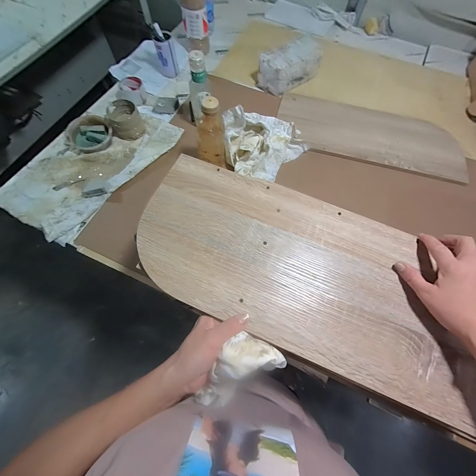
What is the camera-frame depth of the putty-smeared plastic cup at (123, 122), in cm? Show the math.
Edge pixels: (116, 99), (134, 140)
Physical size parallel to the image plane: about 13.9 cm
Size in the image = sqrt((134 - 116)^2 + (140 - 99)^2) = 45 px
Focal length: about 230 px
Depth = focal length * physical size / size in the image = 230 * 13.9 / 45 = 71.0 cm
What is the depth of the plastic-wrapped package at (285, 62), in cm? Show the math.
Edge pixels: (256, 80), (322, 53)
Physical size parallel to the image plane: about 24.9 cm
Size in the image = sqrt((322 - 256)^2 + (80 - 53)^2) = 71 px
Depth = focal length * physical size / size in the image = 230 * 24.9 / 71 = 80.7 cm
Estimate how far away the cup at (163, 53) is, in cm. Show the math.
Edge pixels: (156, 22), (171, 78)
Physical size parallel to the image plane: about 20.3 cm
Size in the image = sqrt((171 - 156)^2 + (78 - 22)^2) = 58 px
Depth = focal length * physical size / size in the image = 230 * 20.3 / 58 = 80.5 cm
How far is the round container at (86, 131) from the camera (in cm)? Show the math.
Edge pixels: (65, 134), (112, 134)
Physical size parallel to the image plane: about 14.7 cm
Size in the image = 112 - 65 = 47 px
Depth = focal length * physical size / size in the image = 230 * 14.7 / 47 = 71.9 cm
